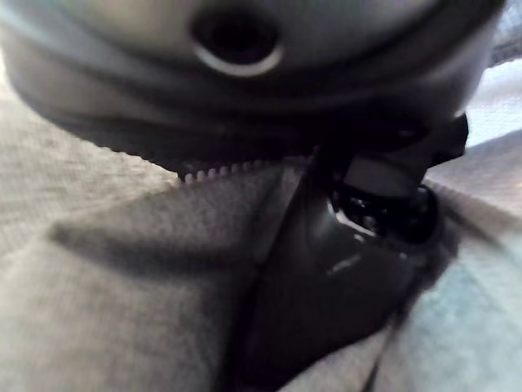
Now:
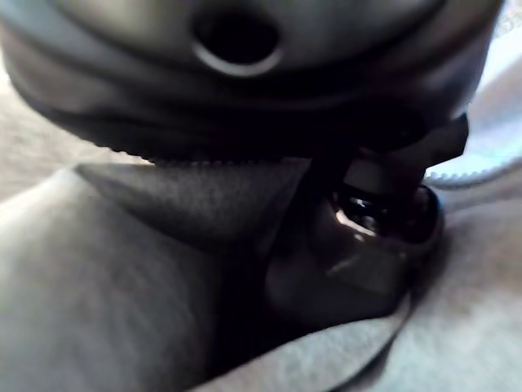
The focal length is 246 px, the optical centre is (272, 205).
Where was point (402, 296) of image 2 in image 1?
on the gripper
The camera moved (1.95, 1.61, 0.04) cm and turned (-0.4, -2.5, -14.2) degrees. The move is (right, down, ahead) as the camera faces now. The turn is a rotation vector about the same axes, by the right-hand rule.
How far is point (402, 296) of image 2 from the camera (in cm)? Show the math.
In image 1: it moves with the camera, so can't triangulate
Depth by eye ≈ 7.2 cm
